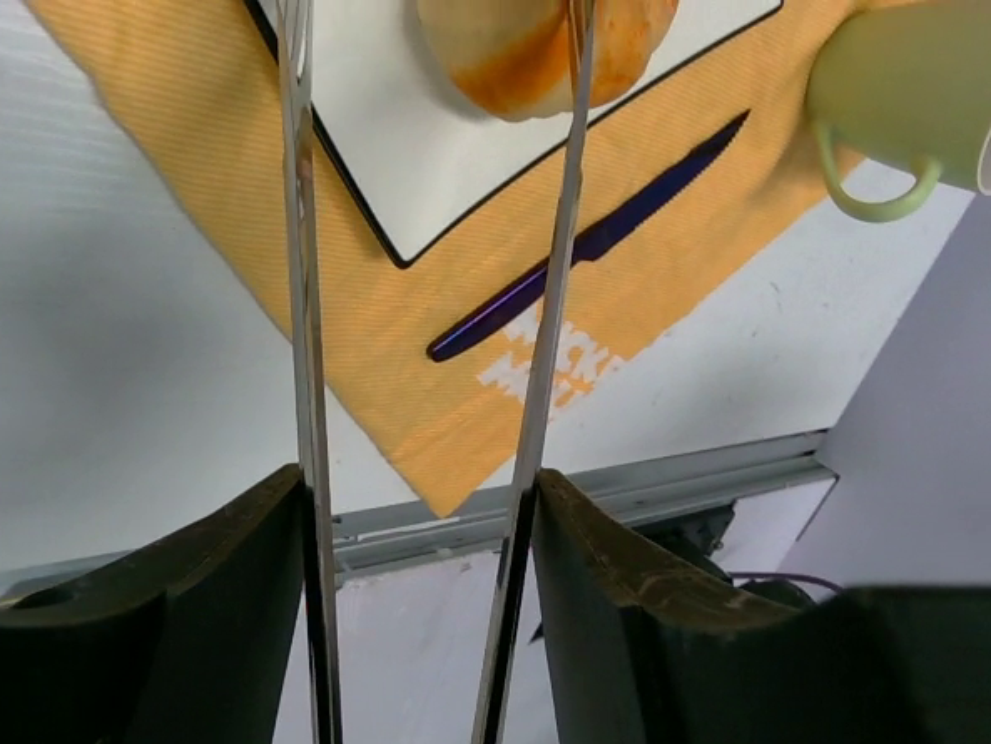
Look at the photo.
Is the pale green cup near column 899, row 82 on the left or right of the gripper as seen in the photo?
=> Right
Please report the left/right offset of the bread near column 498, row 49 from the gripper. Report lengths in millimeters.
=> Right: 22 millimeters
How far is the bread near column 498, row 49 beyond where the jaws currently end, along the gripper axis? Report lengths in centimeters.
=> ~13.8 centimeters
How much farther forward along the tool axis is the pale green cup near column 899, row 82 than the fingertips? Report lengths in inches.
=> ~9.7 inches
